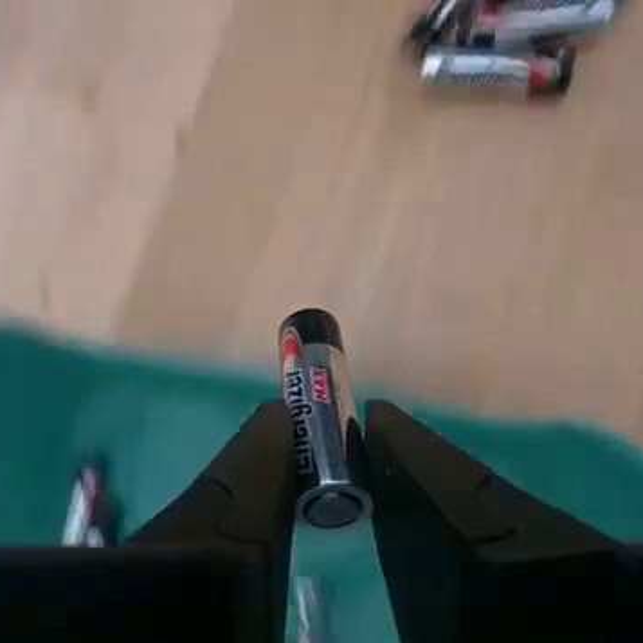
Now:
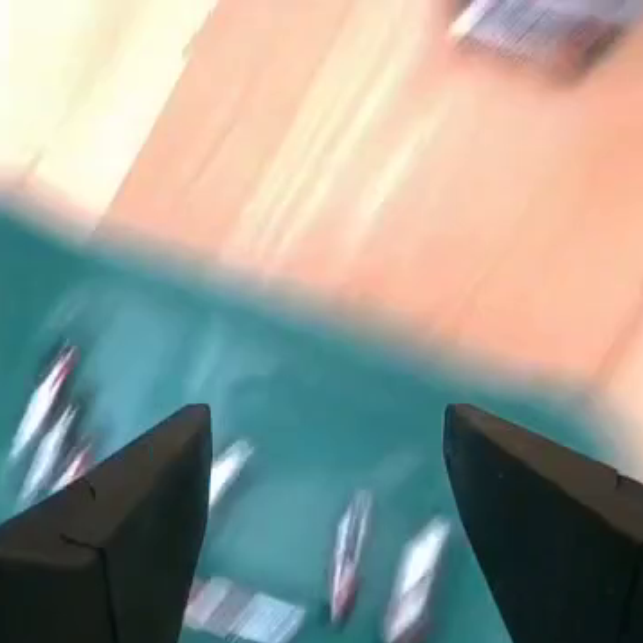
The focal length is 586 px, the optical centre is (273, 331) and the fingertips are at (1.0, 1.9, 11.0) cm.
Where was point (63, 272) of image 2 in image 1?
[79, 385]
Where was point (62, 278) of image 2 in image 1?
[78, 392]
